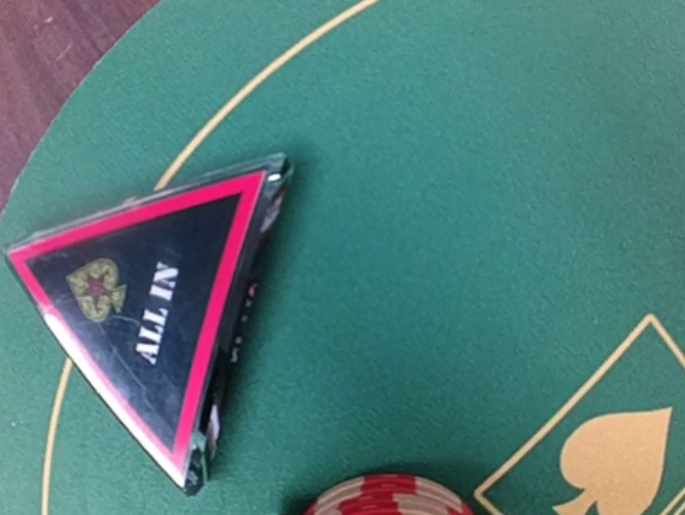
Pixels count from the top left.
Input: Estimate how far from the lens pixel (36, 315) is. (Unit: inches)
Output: 4.0 in
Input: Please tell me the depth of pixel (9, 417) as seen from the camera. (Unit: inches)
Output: 3.9 in
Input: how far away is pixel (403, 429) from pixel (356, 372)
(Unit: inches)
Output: 0.6 in
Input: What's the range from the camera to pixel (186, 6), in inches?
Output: 4.1 in
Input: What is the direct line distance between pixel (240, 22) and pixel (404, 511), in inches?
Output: 4.2 in
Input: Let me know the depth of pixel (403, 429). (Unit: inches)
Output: 3.7 in
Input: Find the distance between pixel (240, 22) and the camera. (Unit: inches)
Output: 4.0 in
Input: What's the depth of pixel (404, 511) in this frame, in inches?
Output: 3.0 in
